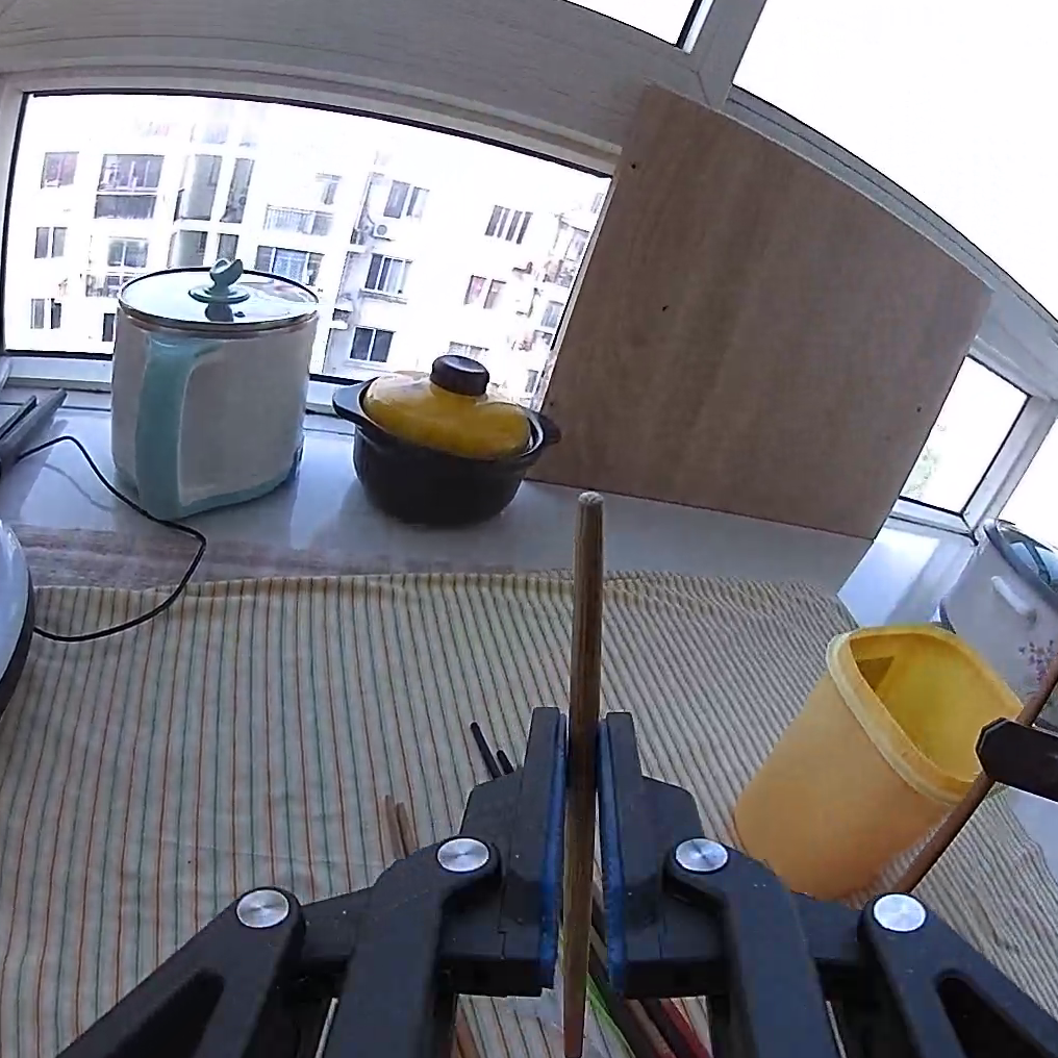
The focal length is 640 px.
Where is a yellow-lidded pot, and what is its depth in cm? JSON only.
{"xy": [449, 414], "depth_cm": 48.7}
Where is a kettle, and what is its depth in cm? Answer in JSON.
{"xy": [211, 353], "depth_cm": 35.2}
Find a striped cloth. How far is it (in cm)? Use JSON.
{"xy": [183, 762], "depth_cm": 27.2}
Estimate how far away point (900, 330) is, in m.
0.68
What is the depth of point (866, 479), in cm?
80.5
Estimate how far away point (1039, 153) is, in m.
0.66
